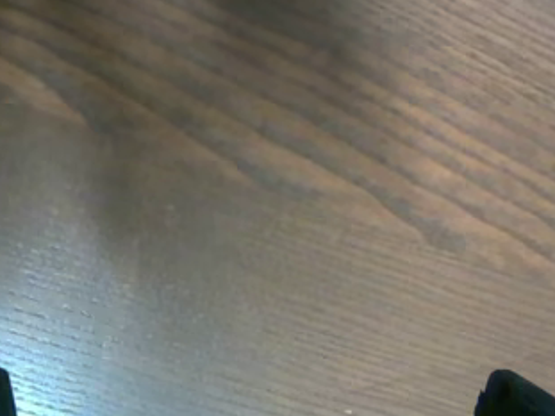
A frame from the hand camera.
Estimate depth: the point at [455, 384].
27.7 cm

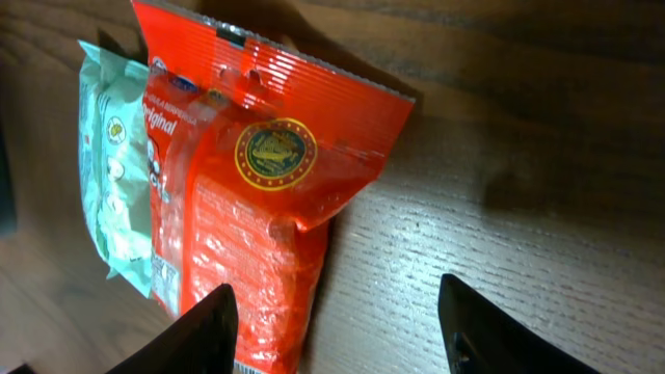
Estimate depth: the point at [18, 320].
41.3 cm

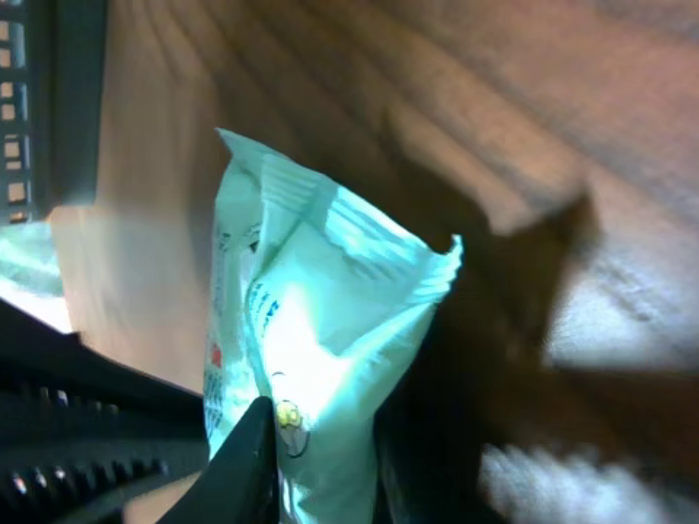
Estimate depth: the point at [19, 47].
25.9 cm

